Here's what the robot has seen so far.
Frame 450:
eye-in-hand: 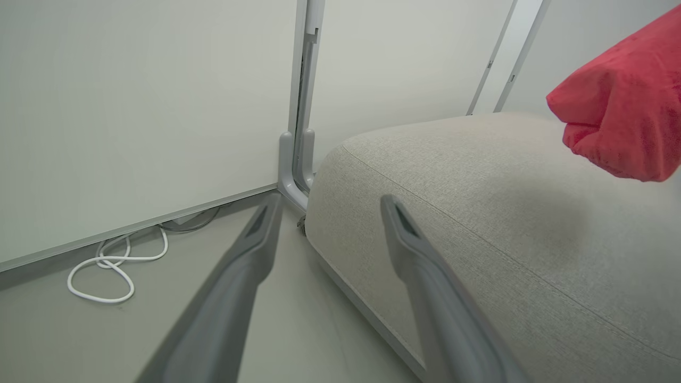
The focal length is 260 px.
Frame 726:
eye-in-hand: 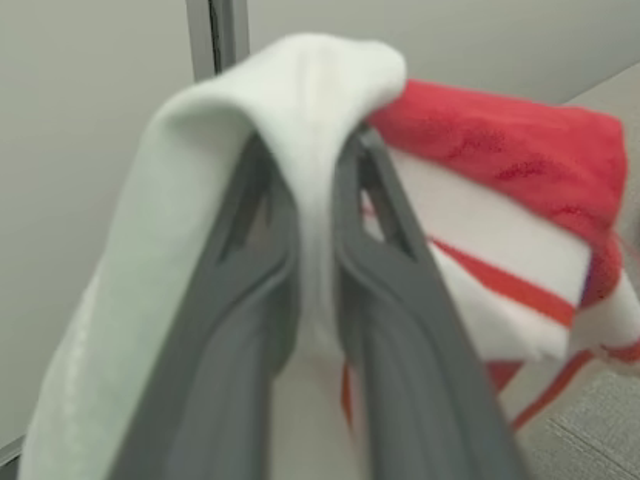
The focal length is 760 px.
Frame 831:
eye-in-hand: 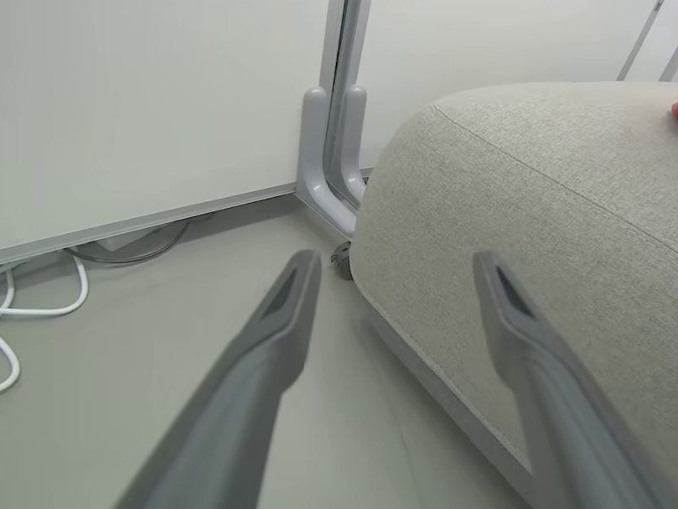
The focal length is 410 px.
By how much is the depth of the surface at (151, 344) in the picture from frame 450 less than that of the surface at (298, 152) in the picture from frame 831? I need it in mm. 234 mm
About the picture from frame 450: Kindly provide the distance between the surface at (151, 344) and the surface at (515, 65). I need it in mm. 1681 mm
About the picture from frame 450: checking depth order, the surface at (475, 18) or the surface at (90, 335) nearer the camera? the surface at (90, 335)
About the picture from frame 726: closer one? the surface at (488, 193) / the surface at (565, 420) the surface at (488, 193)
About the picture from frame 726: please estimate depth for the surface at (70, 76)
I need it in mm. 664 mm
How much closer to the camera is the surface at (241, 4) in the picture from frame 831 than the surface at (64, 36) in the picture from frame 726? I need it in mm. 154 mm
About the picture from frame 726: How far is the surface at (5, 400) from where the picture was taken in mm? 772 mm
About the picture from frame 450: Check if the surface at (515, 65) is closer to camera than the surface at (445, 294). no
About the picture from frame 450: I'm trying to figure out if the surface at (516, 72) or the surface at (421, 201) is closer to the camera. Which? the surface at (421, 201)
